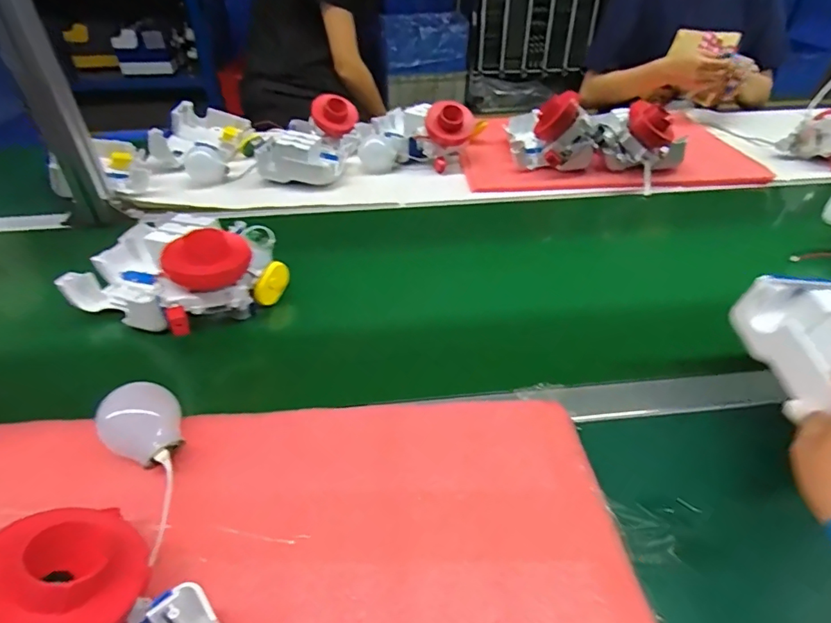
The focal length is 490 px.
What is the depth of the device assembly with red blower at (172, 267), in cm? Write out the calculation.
Opposite edges: (59, 291), (275, 233)
True size ~ 26.3 cm
Size in the image = sqrt((275 - 59)**2 + (291 - 233)**2) = 224 px
Depth = focal length * true size / size in the image = 490 * 26.3 / 224 = 57.5 cm
